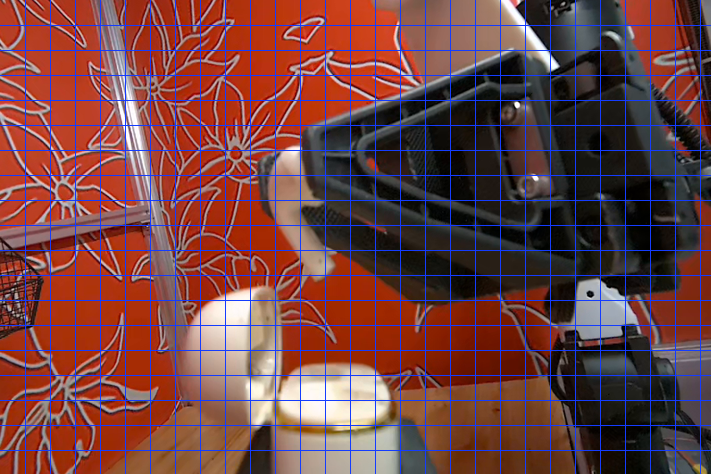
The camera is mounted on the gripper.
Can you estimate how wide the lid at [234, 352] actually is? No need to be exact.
Approx. 0.02 m.
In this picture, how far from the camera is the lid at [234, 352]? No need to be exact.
Approx. 0.08 m.
